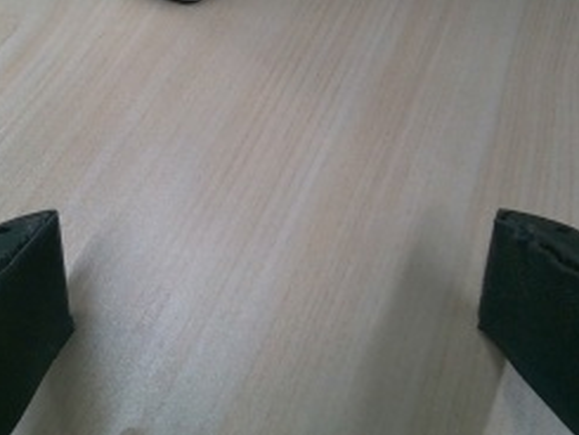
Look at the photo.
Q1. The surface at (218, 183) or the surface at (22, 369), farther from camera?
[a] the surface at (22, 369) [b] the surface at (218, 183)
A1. [b] the surface at (218, 183)

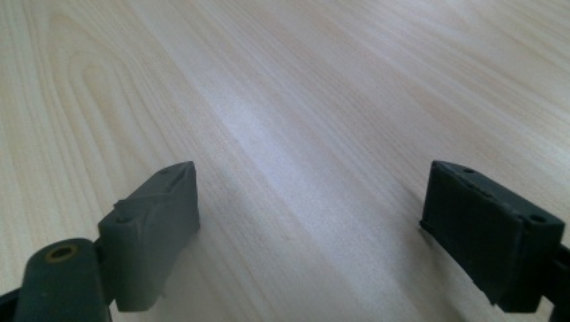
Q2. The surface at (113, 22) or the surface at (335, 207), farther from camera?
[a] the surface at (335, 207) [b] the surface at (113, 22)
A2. [b] the surface at (113, 22)

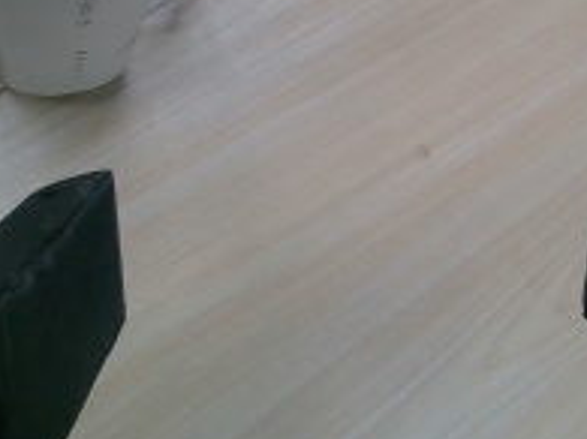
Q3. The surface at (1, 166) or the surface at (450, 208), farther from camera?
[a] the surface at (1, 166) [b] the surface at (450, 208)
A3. [b] the surface at (450, 208)

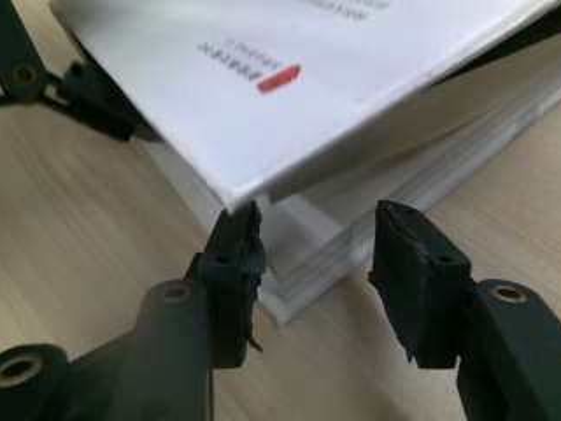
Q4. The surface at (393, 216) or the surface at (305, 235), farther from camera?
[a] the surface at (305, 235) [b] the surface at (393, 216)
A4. [a] the surface at (305, 235)

